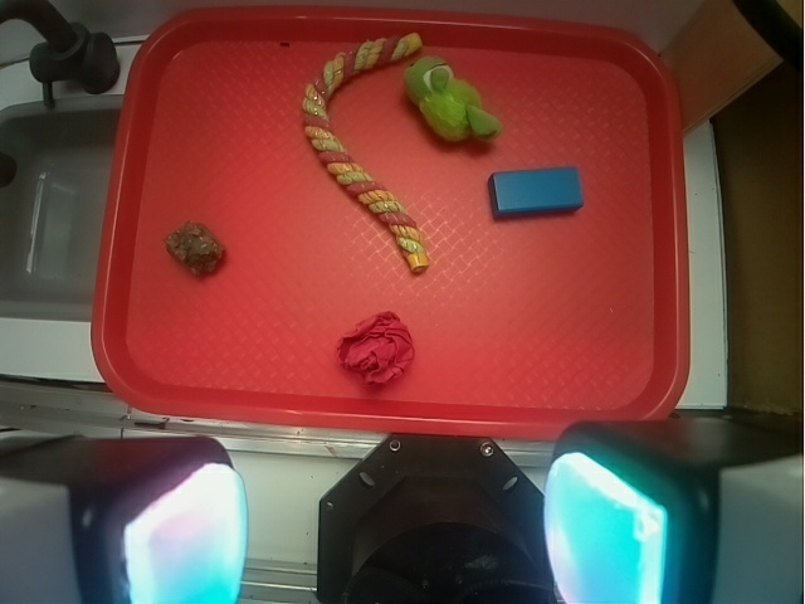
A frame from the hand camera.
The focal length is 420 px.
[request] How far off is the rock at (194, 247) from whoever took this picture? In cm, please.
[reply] 27.7
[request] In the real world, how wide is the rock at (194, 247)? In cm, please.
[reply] 3.8
